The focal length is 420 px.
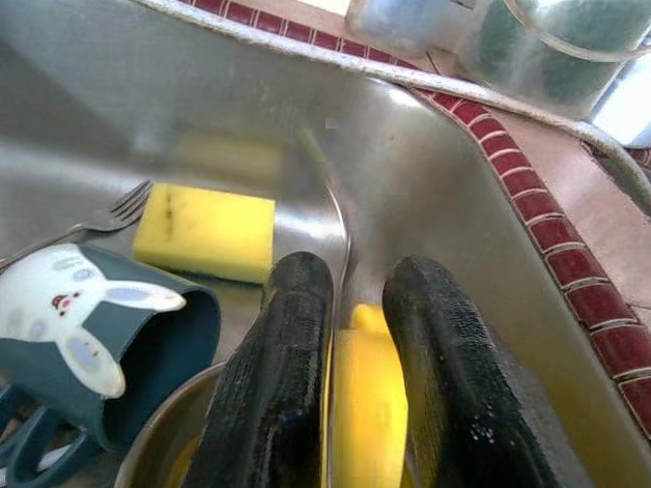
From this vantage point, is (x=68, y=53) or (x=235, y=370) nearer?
(x=235, y=370)

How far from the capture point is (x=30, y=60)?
268 millimetres

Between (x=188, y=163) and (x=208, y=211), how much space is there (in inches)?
1.79

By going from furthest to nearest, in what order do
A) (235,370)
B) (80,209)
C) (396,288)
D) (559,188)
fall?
(80,209), (559,188), (396,288), (235,370)

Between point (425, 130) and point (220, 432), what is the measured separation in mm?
259

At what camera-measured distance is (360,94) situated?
28.2cm

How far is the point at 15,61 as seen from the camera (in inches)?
10.53

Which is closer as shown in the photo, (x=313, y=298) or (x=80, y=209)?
(x=313, y=298)

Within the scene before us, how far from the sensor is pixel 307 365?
0.206 ft

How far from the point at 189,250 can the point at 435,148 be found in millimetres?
180

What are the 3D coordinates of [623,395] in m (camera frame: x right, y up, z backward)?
(0.097, -0.049, -0.135)

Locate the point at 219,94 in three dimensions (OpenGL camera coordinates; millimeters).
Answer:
(-72, 102, -285)

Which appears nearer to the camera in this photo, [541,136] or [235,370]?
[235,370]

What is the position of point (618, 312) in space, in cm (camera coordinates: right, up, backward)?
(10.9, -2.5, -15.4)

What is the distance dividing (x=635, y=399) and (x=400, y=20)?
25.4 cm

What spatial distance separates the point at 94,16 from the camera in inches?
9.88

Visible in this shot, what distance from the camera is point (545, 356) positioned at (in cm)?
16.4

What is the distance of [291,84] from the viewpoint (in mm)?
280

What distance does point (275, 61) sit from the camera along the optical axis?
0.269 metres

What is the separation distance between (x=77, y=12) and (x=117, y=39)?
24mm

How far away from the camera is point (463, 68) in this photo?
0.274m

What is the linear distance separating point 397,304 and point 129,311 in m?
0.139

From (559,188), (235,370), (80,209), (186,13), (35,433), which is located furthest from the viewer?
(80,209)
